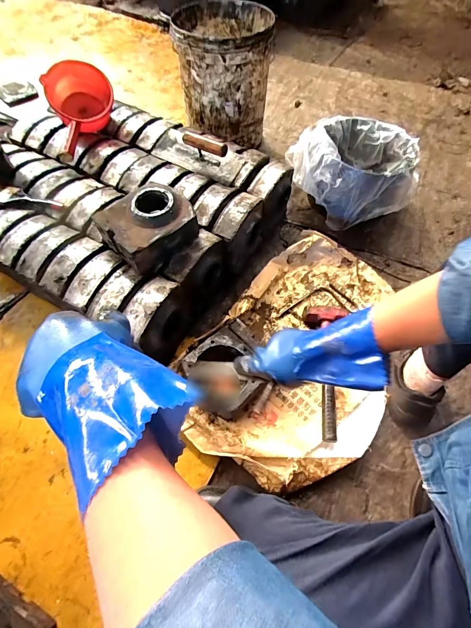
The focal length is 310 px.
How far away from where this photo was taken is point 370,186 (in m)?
0.84

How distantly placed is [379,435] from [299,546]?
1.740 ft

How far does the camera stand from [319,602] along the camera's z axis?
21.4 centimetres

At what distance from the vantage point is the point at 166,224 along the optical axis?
26.11 inches

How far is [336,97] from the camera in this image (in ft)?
4.18

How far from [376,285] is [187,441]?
2.056 feet

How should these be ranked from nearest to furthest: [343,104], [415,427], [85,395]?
[85,395]
[415,427]
[343,104]

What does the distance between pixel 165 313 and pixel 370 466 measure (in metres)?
0.54

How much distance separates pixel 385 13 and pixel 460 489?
2085mm

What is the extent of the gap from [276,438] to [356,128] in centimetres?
93.3

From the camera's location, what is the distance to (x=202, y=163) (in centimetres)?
86.8

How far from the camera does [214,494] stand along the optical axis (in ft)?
2.00

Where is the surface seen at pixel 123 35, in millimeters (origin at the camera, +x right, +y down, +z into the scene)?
(-566, -1402, 1580)

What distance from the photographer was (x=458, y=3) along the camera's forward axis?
4.732ft

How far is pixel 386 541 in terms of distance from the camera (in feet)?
0.94

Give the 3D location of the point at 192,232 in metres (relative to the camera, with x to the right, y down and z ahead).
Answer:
(-0.098, -0.186, 0.710)

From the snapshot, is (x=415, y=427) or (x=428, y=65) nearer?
(x=415, y=427)

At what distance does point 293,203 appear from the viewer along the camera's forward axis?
1039 millimetres

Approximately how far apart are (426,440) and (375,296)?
1.728ft

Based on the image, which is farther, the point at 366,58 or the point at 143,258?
the point at 366,58

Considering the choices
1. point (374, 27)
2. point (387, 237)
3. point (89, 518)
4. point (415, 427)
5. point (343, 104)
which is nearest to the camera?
point (89, 518)

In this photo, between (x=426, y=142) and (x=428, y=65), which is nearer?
(x=426, y=142)

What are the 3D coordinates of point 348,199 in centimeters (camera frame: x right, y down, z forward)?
(32.2, -32.5, 89.1)
